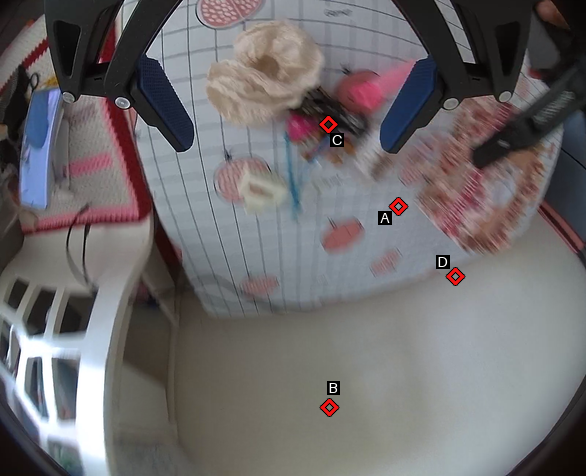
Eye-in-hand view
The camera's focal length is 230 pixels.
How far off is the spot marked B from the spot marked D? Around 51.5 cm, point to point.
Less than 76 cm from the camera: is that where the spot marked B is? Yes
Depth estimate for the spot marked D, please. I'd say 53.2 cm.
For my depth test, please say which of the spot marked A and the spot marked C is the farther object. The spot marked A lies farther out.
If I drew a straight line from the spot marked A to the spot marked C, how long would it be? That's roughly 20.4 cm.
